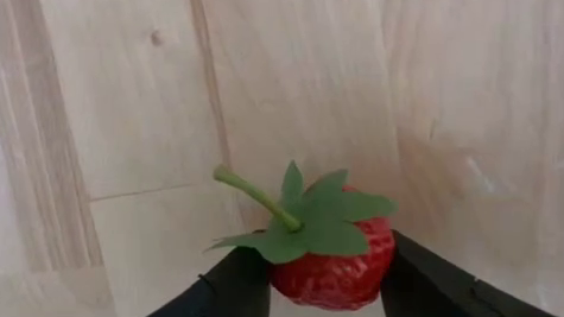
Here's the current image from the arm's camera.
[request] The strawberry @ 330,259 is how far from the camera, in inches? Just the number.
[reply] 3.3
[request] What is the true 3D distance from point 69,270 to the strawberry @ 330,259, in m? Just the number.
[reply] 0.090
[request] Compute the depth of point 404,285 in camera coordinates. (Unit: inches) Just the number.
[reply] 3.2
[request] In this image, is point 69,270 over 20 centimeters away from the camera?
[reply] no
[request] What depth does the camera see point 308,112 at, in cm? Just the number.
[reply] 10.6
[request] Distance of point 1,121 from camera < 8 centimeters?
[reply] no
